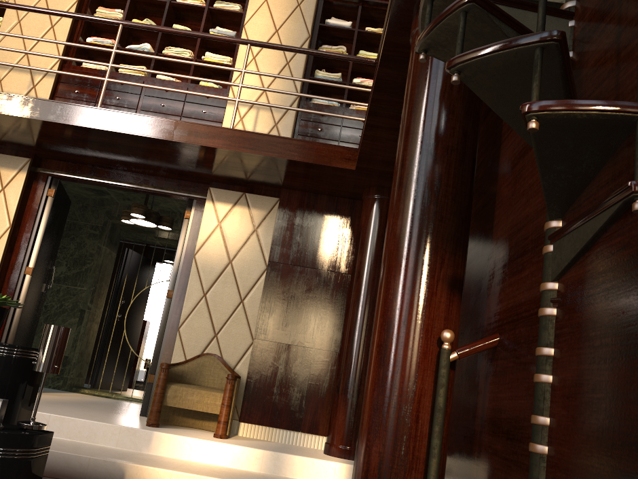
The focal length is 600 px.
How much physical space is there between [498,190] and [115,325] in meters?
5.30

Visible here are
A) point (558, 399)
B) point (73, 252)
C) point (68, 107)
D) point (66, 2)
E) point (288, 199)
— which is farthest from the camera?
point (73, 252)

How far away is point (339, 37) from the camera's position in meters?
5.63

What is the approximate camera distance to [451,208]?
215 centimetres

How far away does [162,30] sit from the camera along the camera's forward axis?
4482 millimetres

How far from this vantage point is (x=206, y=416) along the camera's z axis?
441 cm

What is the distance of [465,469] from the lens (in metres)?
2.08

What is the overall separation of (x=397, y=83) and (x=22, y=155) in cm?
350

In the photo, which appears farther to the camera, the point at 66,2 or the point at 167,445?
the point at 66,2

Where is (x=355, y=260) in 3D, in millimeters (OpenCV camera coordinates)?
(267, 155, 4430)

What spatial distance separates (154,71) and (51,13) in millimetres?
932

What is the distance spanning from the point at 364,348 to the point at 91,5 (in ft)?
13.1

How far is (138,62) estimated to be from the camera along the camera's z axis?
557 cm

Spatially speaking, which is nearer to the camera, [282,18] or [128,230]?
[282,18]

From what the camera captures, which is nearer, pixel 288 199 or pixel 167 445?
pixel 167 445

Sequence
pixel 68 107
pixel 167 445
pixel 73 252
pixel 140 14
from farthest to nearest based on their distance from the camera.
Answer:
1. pixel 73 252
2. pixel 140 14
3. pixel 68 107
4. pixel 167 445

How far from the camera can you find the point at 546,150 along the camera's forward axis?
4.51 ft

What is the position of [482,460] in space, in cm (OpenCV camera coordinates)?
(52, 70, 192)

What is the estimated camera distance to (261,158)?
4.29 meters

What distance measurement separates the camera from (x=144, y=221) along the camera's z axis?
18.7ft

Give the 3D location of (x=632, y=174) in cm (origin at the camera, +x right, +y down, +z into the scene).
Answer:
(64, -13, 124)

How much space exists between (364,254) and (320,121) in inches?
55.7

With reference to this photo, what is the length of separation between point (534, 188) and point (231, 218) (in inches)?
131
